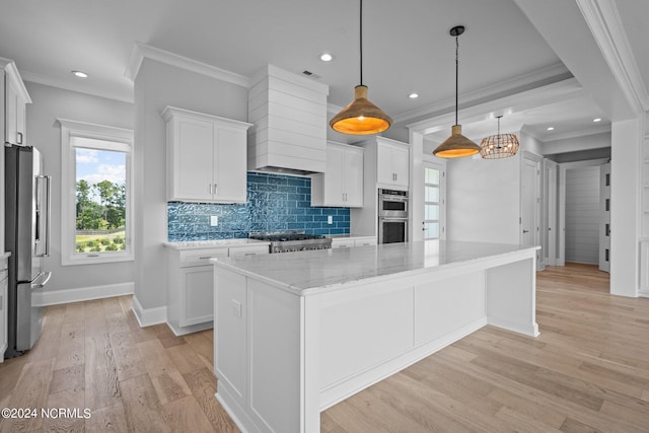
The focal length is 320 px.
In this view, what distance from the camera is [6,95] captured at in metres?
2.72

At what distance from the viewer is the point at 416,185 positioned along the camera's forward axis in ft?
17.9

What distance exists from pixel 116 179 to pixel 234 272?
3.91m

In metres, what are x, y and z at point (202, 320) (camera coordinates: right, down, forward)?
(-1.20, 1.03, 3.16)

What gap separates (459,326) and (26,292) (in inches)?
150

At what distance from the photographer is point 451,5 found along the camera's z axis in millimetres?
2660

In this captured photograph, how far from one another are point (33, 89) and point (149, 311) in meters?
3.15

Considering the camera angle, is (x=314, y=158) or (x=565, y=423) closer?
(x=565, y=423)

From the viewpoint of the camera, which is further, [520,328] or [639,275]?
[639,275]

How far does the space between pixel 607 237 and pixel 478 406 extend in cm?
685

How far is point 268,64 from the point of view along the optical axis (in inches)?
145

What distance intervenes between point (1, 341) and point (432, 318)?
3415mm

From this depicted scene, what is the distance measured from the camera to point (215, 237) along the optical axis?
3.87m

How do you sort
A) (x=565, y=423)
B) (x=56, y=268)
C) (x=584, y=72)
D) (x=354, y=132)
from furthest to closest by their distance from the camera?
(x=56, y=268), (x=584, y=72), (x=354, y=132), (x=565, y=423)

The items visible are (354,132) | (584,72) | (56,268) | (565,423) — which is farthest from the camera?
(56,268)

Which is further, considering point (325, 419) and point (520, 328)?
point (520, 328)

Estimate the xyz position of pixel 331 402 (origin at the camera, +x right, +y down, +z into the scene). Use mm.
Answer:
(40, 1138, 1967)

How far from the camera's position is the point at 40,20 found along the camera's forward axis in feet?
9.50

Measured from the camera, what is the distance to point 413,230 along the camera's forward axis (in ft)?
17.7

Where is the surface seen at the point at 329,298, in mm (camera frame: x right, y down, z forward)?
(20, 351, 1371)

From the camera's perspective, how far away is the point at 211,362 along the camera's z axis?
2.52 m

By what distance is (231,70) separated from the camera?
382 centimetres

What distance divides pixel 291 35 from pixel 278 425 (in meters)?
3.19
